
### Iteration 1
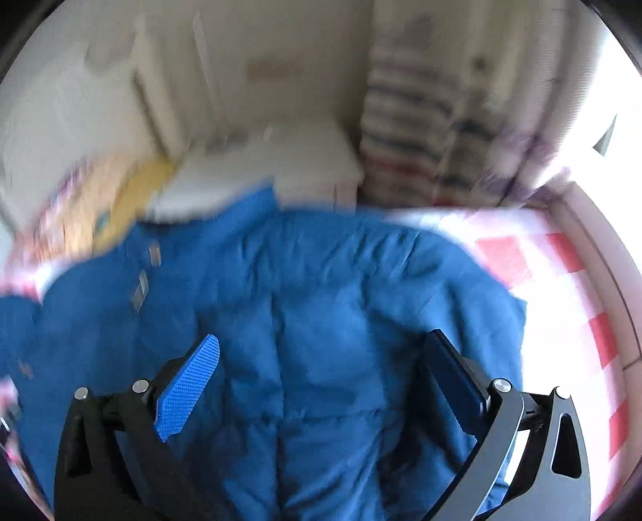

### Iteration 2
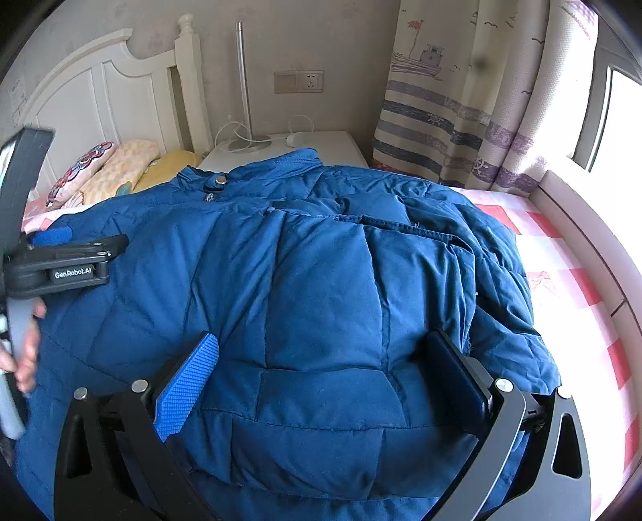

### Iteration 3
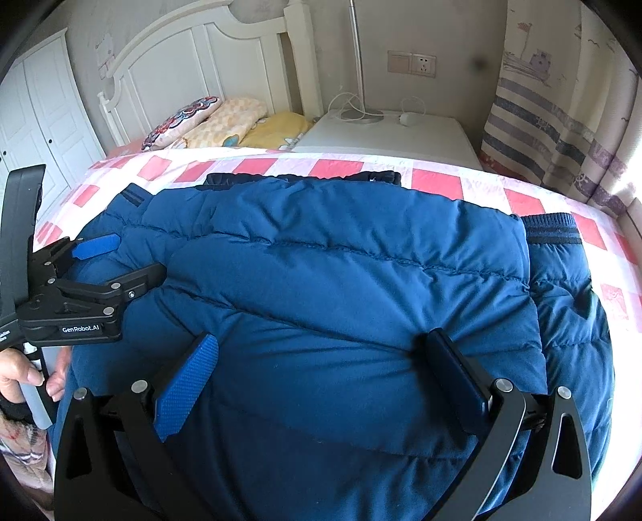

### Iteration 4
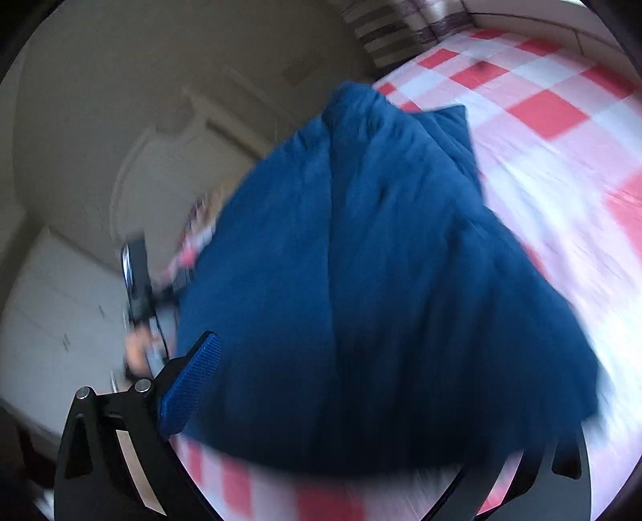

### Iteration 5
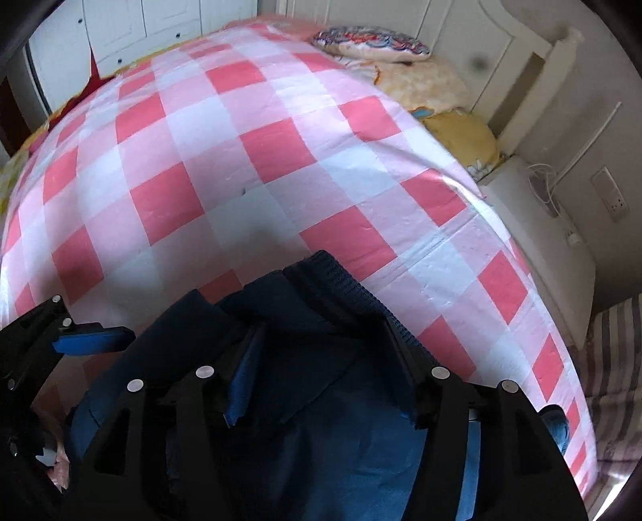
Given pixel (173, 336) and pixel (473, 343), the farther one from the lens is pixel (473, 343).
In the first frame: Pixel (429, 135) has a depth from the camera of 44.4 centimetres.
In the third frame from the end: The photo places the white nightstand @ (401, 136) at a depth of 61.0 centimetres.
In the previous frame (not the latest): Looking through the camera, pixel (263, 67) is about 72.9 centimetres away.
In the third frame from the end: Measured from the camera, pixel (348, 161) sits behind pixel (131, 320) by 16.7 centimetres.
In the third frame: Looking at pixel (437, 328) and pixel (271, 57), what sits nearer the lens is pixel (437, 328).
